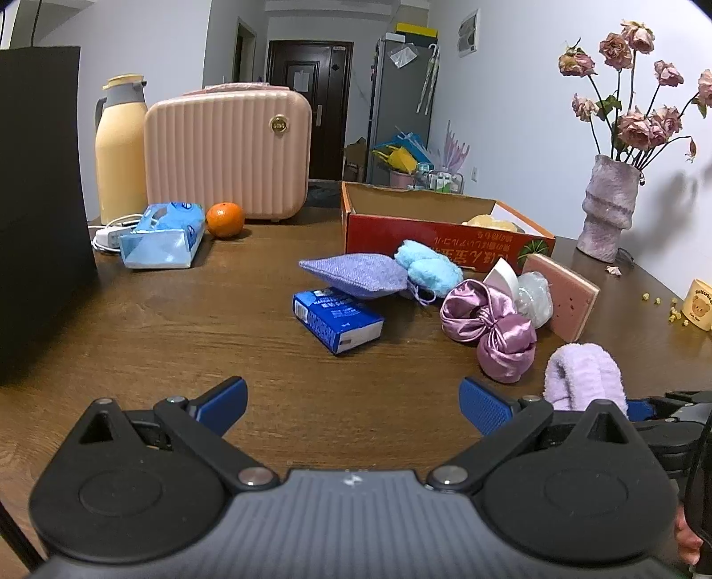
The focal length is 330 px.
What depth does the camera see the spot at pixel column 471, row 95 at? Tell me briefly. Looking through the camera, the spot at pixel column 471, row 95 is about 1.862 m away.
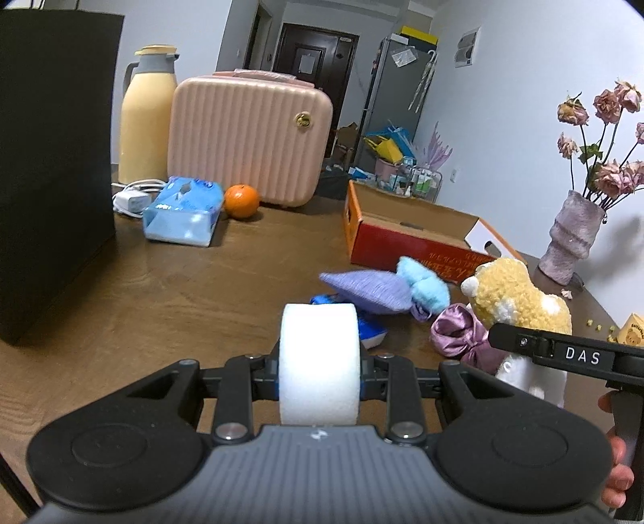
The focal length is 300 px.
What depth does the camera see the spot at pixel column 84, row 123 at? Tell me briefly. Looking through the camera, the spot at pixel column 84, row 123 is about 0.240 m away.
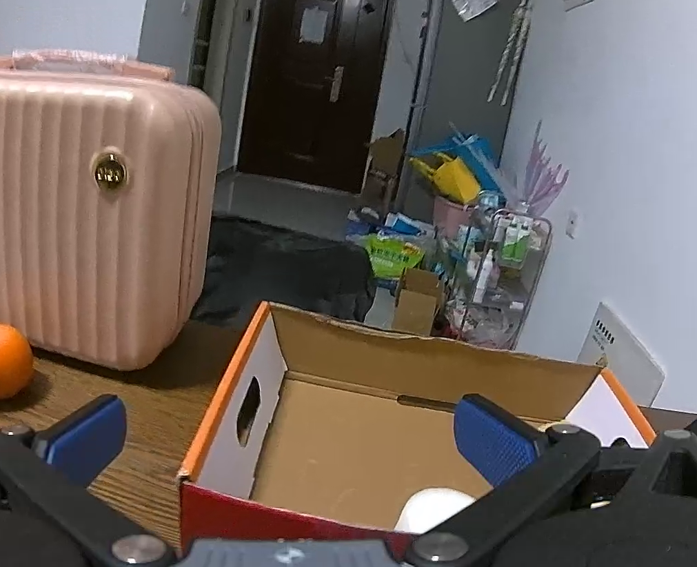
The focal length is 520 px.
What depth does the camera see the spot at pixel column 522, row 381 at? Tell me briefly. Looking through the camera, the spot at pixel column 522, row 381 is about 0.458 m away.
